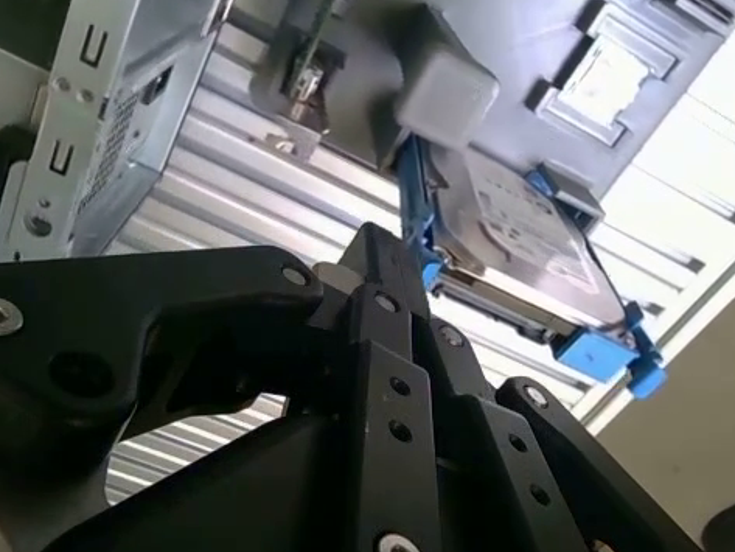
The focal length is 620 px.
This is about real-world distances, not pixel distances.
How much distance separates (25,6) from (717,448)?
72.85 inches

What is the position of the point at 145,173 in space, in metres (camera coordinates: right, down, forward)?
(-0.129, -0.059, 0.353)

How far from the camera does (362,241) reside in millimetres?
152

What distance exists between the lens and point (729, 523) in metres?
1.800

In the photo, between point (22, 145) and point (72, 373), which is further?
point (22, 145)

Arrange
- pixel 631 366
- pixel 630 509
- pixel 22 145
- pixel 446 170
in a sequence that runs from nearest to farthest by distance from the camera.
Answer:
pixel 630 509 → pixel 22 145 → pixel 631 366 → pixel 446 170

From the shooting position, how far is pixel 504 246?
0.261m

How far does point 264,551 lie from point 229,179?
0.331m

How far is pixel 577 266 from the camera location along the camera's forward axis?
0.286 meters

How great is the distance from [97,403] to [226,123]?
1.024 feet

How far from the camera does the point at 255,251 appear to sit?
0.112 meters

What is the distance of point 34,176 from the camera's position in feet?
0.631

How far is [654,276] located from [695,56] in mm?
146

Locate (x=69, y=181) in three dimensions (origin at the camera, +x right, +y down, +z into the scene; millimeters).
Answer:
(-95, -30, 193)

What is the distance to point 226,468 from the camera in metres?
0.073

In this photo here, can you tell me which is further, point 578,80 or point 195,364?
point 578,80

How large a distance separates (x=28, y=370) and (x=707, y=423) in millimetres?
1812

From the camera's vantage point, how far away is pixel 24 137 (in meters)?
0.196

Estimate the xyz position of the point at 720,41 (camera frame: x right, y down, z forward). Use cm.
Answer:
(18.9, -12.6, 32.8)

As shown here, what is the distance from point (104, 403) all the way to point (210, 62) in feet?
1.010

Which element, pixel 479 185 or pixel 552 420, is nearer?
pixel 552 420

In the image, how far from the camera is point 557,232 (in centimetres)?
30.9

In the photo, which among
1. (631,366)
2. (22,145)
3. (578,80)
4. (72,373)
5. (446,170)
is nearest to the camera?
(72,373)
